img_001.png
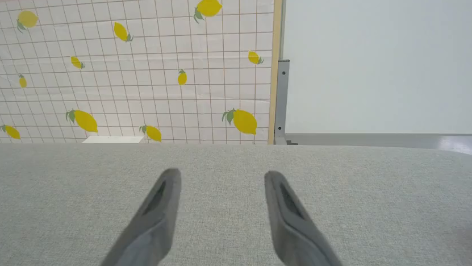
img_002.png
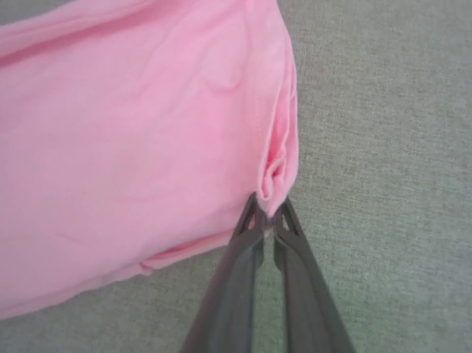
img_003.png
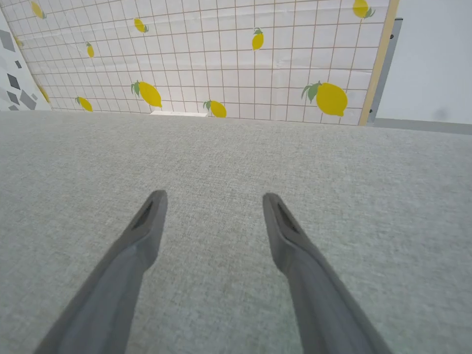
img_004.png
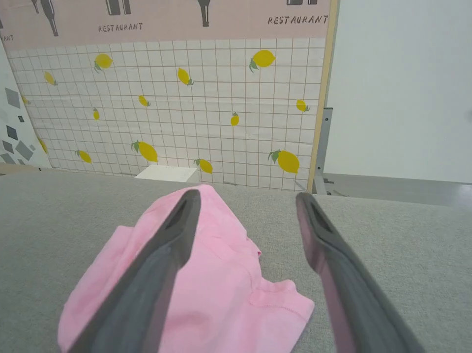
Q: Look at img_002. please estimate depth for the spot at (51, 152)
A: about 128 mm
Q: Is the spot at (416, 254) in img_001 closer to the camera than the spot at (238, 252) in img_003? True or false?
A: false
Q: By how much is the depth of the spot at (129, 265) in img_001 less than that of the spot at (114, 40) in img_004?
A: 782 mm
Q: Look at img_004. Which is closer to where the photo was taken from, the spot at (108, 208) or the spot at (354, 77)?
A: the spot at (108, 208)
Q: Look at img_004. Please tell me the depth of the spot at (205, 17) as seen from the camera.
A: about 758 mm
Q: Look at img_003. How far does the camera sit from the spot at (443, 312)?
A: about 100 mm
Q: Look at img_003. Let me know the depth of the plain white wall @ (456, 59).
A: about 715 mm
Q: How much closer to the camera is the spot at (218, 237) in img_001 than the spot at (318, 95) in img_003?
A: 437 mm
